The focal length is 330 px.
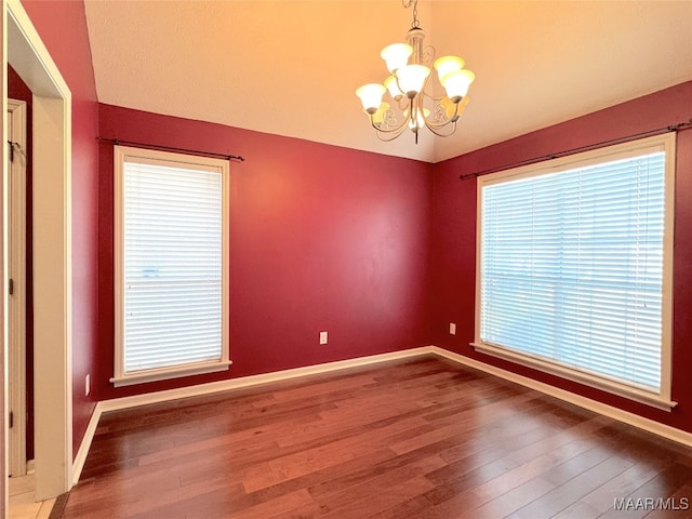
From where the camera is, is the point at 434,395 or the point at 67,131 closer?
the point at 67,131

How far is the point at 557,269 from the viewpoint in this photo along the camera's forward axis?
2998 mm

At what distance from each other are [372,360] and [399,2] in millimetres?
3430

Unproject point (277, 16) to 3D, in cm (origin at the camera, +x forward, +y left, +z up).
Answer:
(241, 50, 177)

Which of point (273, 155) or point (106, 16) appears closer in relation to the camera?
point (106, 16)

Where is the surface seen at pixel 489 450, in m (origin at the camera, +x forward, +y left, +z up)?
(2.15, -0.94, -1.25)

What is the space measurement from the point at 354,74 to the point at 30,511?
11.8 ft

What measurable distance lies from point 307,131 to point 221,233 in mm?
1336

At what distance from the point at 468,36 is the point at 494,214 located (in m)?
1.71

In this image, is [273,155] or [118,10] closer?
[118,10]

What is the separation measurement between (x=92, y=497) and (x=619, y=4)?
415 cm

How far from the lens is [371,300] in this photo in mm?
3863

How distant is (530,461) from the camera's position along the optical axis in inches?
80.6

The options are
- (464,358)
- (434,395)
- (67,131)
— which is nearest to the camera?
(67,131)

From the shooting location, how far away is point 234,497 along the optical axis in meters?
1.72

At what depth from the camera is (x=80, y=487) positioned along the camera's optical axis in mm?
1770

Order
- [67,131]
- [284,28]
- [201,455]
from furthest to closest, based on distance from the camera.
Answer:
1. [284,28]
2. [201,455]
3. [67,131]

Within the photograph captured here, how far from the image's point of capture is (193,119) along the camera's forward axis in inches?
114

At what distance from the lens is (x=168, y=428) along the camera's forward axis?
238cm

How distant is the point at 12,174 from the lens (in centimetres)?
173

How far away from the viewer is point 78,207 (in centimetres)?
196

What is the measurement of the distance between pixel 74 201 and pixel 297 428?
203cm

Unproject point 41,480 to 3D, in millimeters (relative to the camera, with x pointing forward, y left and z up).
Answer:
(1672, 1546, -1123)
